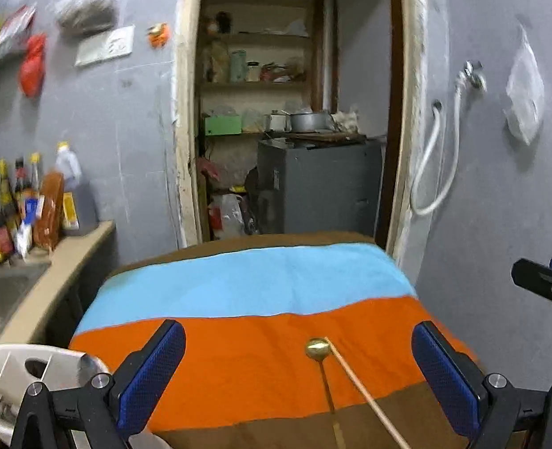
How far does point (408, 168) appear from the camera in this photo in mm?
827

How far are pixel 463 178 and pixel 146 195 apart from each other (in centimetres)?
95.5

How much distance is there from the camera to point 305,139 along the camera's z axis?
1.32m

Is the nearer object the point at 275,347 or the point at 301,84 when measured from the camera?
the point at 275,347

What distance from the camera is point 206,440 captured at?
18.2cm

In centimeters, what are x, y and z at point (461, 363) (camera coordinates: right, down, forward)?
(6.1, 4.5, 6.7)

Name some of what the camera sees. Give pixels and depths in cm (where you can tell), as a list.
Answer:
- gold spoon (327, 388): 23.1 cm
- white utensil holder (14, 362)
- striped cloth (258, 273): 41.7 cm

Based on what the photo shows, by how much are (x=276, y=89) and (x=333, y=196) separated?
1156 mm

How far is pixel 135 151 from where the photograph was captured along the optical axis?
25.57 inches

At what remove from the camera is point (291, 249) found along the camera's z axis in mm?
472

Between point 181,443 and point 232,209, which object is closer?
point 181,443

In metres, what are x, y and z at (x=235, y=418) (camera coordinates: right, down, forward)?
(-0.042, 0.179, 0.207)

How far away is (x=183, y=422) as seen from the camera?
0.20m

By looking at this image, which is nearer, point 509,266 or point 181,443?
point 181,443

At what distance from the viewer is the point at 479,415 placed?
1.83 inches

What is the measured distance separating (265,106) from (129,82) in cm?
147.8

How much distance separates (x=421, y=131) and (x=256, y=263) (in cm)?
71.6

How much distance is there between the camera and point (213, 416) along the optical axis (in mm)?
208
